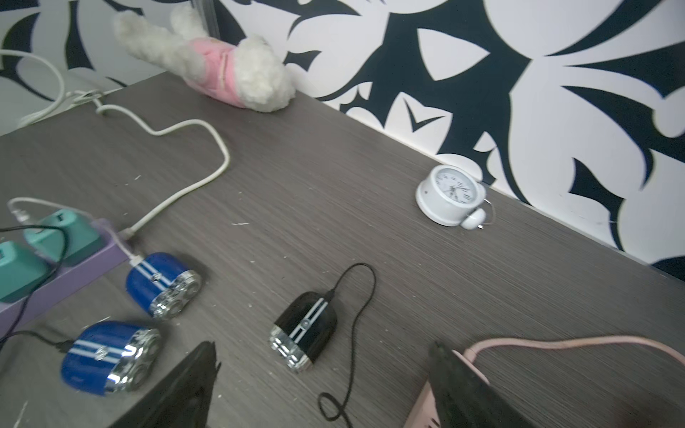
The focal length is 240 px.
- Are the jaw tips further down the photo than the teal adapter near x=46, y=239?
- yes
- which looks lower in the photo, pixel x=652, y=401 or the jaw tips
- pixel x=652, y=401
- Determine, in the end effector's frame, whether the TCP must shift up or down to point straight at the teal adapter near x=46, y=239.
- down
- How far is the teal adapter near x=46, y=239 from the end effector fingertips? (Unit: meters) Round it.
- 0.32 meters
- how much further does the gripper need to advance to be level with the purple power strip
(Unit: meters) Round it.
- 0.15 meters
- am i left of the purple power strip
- no
